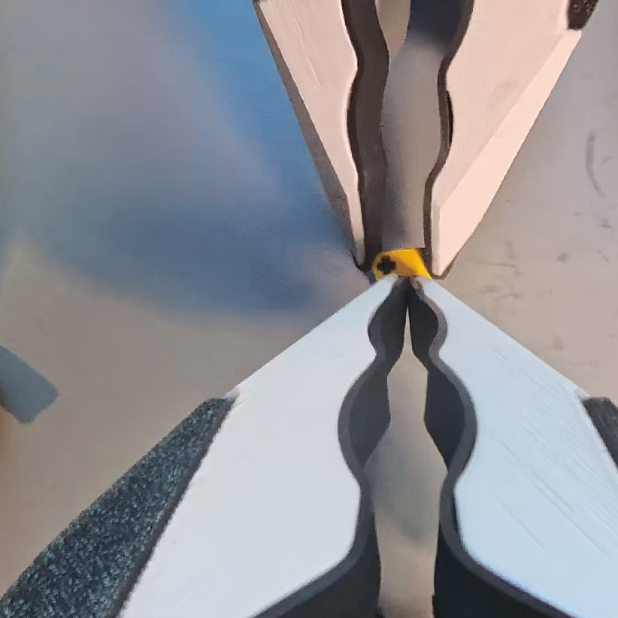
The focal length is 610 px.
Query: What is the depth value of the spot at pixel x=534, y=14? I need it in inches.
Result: I'd estimate 4.4 in.
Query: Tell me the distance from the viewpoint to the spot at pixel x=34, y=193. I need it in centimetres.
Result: Around 20.0 cm.
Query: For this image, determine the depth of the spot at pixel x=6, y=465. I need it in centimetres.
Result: I'd say 17.8 cm.
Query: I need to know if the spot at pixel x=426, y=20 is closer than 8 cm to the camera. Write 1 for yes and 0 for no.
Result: 0
